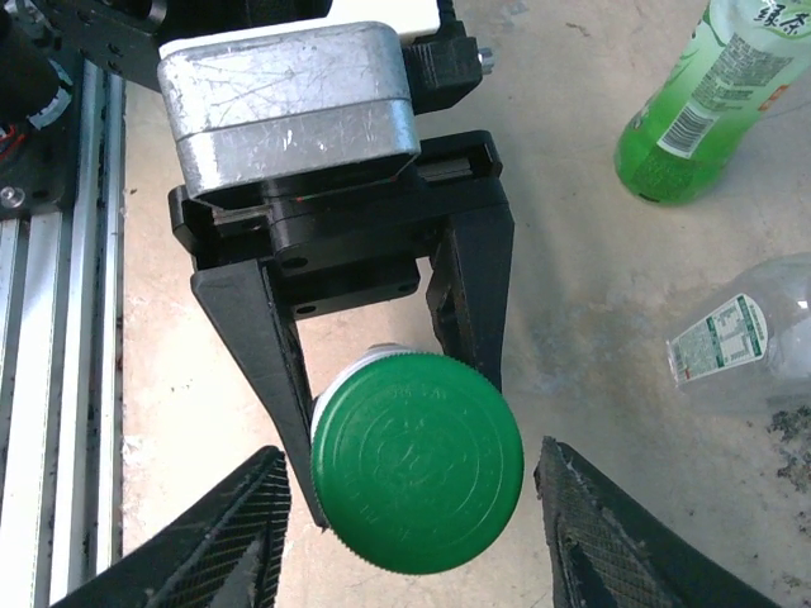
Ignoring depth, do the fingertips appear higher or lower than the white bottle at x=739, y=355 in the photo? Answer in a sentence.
In the photo, the fingertips appear lower than the white bottle at x=739, y=355.
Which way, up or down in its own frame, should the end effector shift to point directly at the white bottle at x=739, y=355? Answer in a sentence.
To aim directly at the white bottle at x=739, y=355, the end effector must shift, in its own frame, down.
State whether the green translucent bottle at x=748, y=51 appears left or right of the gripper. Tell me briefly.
Right, that's it.
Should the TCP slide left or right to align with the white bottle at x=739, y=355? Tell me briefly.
Should be right.
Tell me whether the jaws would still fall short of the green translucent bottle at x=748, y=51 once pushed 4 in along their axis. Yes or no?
Yes
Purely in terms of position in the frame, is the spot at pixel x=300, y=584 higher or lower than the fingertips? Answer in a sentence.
The spot at pixel x=300, y=584 is lower in the frame.
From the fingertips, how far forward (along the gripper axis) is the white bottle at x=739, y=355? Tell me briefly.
About 5.0 in along the axis.
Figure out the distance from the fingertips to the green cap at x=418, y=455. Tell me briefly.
My estimate: 0.3 in.
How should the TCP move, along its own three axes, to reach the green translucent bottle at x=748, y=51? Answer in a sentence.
Move 6.1 in to the right, 2.8 in up and 7.5 in forward.
